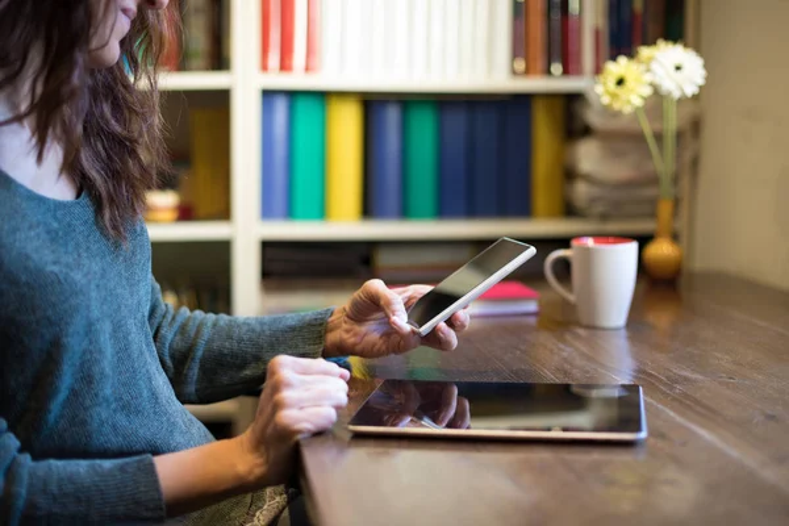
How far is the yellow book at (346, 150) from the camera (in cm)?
208.6
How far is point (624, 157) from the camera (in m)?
2.043
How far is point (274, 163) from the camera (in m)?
2.053
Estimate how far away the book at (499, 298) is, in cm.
149.4
